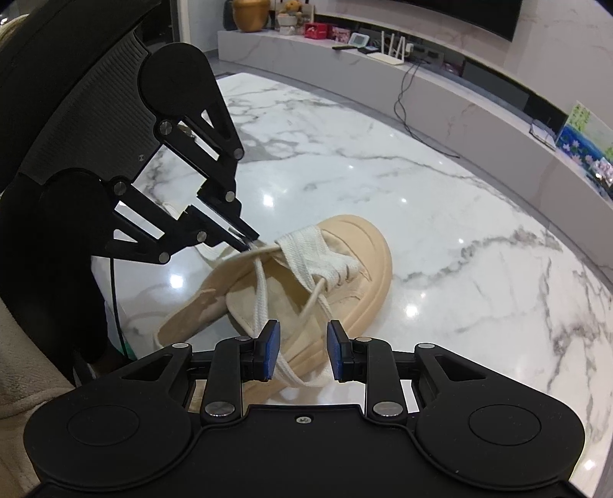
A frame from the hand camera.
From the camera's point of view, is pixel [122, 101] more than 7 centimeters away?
Yes.
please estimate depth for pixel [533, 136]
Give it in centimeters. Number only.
94.3
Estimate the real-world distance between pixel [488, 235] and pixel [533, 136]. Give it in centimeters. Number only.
112.9
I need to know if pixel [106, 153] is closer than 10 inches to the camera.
Yes.
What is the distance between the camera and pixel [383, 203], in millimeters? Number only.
388
